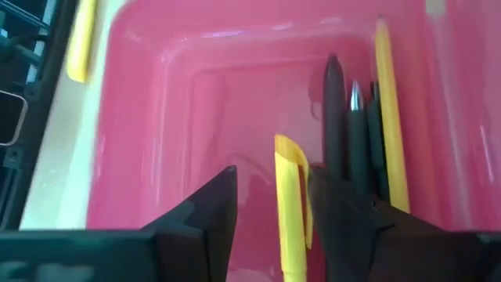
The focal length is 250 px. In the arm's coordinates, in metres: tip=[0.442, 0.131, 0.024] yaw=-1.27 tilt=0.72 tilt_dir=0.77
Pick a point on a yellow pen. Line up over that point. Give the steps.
Yellow pen: at (290, 204)
Where the gripper would land: (280, 186)
Offset right in the image ≈ 0.004 m
Offset up in the image ≈ -0.008 m
Image right, in the arm's axes = (cos(yaw), sin(yaw)) = (cos(-1.27), sin(-1.27)) = (0.296, -0.955)
Image up, in the arm's axes = (-sin(yaw), cos(yaw)) = (0.955, 0.296)
Move = offset right × image right + offset up × image up = 0.004 × (0.296, -0.955) + (-0.008) × (0.955, 0.296) = (-0.006, -0.006) m
Target = tip + move = (0.442, 0.131) + (-0.006, -0.006) = (0.436, 0.125) m
Length of the move = √((-0.006)² + (-0.006)²) = 0.008 m
Lined up before moving (within 0.02 m)? 0.008 < 0.02, so yes
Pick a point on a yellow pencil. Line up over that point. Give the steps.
Yellow pencil: at (391, 110)
Where the gripper would land: (280, 186)
Offset right in the image ≈ 0.051 m
Offset up in the image ≈ 0.032 m
Image right, in the arm's axes = (cos(yaw), sin(yaw)) = (cos(-1.27), sin(-1.27)) = (0.296, -0.955)
Image up, in the arm's axes = (-sin(yaw), cos(yaw)) = (0.955, 0.296)
Move = offset right × image right + offset up × image up = 0.051 × (0.296, -0.955) + 0.032 × (0.955, 0.296) = (0.046, -0.039) m
Target = tip + move = (0.442, 0.131) + (0.046, -0.039) = (0.488, 0.092) m
Length of the move = √(0.046² + (-0.039)²) = 0.060 m
Lined up before moving (within 0.02 m)? 0.060 ≥ 0.02, so no
